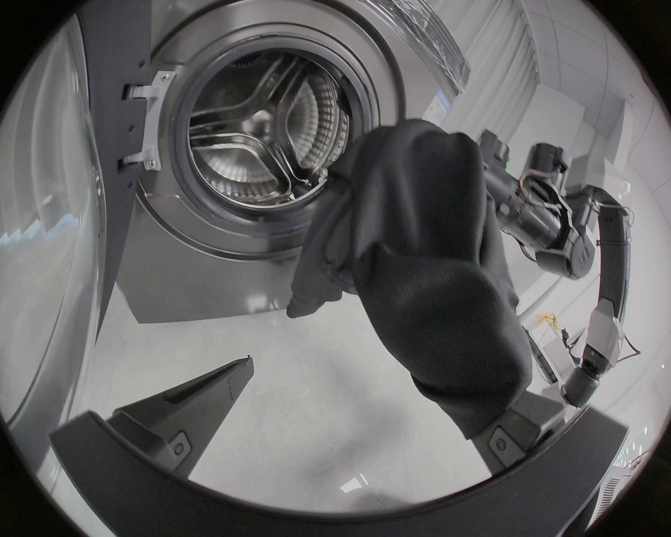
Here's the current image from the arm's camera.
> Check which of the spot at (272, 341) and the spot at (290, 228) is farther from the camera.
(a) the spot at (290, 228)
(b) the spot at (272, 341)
b
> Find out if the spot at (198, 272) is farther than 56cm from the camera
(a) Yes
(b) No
b
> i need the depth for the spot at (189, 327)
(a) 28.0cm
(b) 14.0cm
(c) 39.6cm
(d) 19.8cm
c
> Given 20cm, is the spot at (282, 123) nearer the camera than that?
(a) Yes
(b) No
b
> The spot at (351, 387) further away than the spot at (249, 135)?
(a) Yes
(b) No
a
